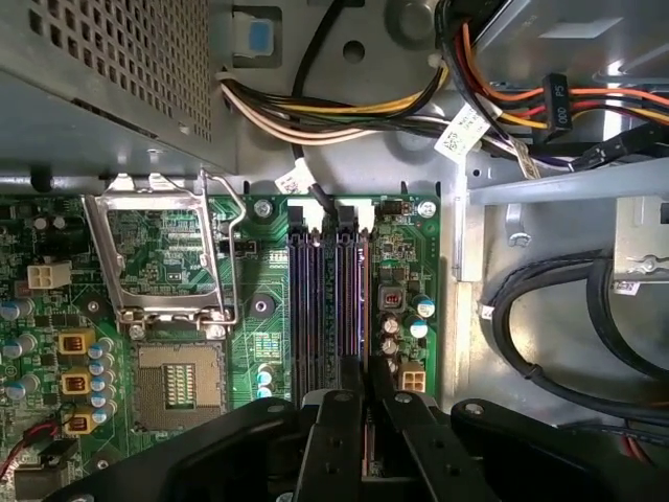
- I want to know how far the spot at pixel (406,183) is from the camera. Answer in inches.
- 7.5 inches.
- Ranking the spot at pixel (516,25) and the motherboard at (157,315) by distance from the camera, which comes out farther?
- The motherboard at (157,315).
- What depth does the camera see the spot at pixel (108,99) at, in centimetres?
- 7.6 centimetres.
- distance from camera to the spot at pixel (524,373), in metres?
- 0.198 metres.
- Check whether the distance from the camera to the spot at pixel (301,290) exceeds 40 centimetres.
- Nope.
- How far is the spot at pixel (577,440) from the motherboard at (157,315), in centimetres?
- 15.7 centimetres.
